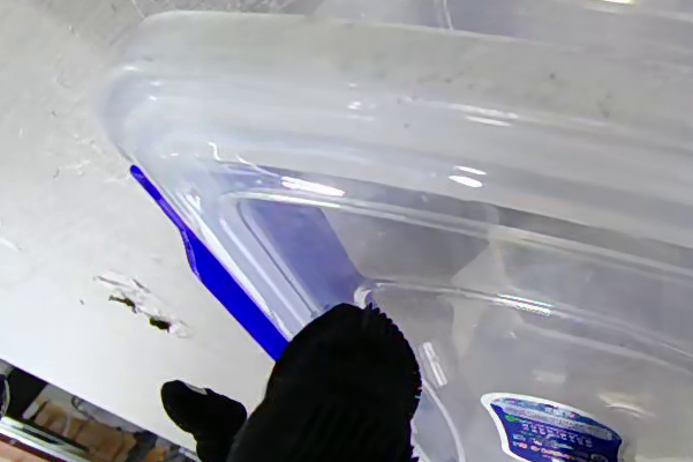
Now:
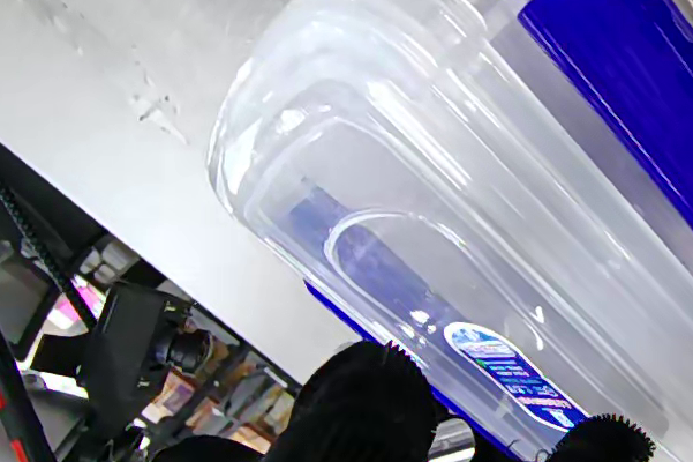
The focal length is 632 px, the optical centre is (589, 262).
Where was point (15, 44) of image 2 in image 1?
out of view
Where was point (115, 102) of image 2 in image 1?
out of view
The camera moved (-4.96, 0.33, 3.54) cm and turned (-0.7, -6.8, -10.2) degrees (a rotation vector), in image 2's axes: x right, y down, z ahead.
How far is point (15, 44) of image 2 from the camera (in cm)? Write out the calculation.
Same point in image 1: out of view, so can't triangulate
Estimated depth ≈ 43.2 cm
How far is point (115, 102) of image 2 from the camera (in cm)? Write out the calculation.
Same point in image 1: out of view, so can't triangulate
Estimated depth ≈ 41.1 cm
